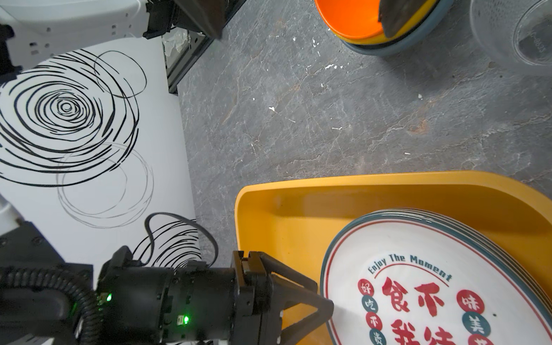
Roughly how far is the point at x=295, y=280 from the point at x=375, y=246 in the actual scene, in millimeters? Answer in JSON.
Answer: {"answer_mm": 95}
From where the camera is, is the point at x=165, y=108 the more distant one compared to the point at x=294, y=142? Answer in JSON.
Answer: {"answer": true}
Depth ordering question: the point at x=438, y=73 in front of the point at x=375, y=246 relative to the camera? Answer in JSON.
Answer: {"answer": true}
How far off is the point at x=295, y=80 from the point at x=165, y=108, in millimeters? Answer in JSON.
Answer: {"answer_mm": 539}
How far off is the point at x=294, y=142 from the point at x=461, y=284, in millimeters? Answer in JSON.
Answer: {"answer_mm": 250}
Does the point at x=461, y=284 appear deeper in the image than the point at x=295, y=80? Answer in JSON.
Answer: {"answer": false}
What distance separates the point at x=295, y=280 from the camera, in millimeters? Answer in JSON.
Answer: {"answer_mm": 265}
